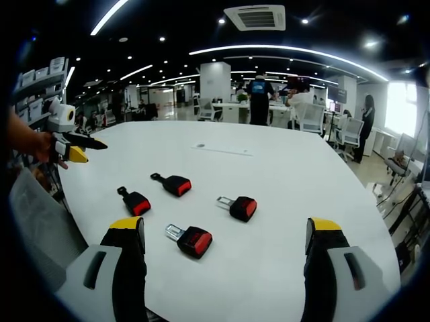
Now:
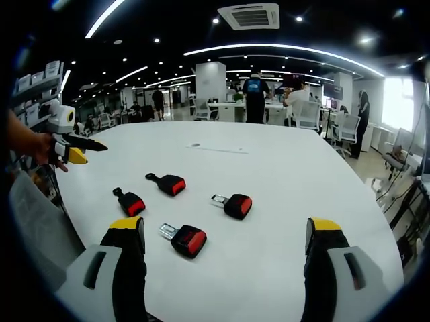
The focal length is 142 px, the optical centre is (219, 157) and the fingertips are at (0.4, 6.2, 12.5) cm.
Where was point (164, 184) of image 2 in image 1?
[170, 185]
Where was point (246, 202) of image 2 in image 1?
[251, 205]
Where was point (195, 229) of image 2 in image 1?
[201, 231]
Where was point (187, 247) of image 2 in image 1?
[193, 248]
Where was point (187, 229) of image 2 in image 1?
[193, 230]
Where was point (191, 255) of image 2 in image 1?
[197, 255]
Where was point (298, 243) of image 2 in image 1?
[299, 246]
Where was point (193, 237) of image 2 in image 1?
[200, 238]
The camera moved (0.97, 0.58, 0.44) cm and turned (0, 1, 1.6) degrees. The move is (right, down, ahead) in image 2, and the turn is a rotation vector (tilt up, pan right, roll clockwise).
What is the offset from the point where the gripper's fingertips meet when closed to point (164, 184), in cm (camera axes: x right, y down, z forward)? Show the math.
Match in image 1: (170, 185)
Lens distortion: small
Without the rotation = (170, 185) rotated by (0, -1, -1.6) degrees = (168, 187)
Shift in x = 168 - 164 = 4 px, too small to triangulate
Estimated depth ≈ 34.6 cm
Right of the camera ≈ -14.2 cm
Down from the camera ≈ 7.1 cm
Offset = (right, down, depth) - fingertips = (-14.2, 7.1, 34.6) - (0.4, 6.2, 12.5) = (-14.6, 0.9, 22.1) cm
Between the fingers? no
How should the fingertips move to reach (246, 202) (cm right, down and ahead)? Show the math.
Match in image 1: (251, 205)
Lens distortion: small
Without the rotation = (251, 205) rotated by (0, -1, -1.6) degrees = (250, 204)
Shift in x = 250 - 246 = 4 px, too small to triangulate
Estimated depth ≈ 28.2 cm
Right of the camera ≈ 5.6 cm
Down from the camera ≈ 9.5 cm
Offset = (right, down, depth) - fingertips = (5.6, 9.5, 28.2) - (0.4, 6.2, 12.5) = (5.2, 3.3, 15.7) cm
Between the fingers? no
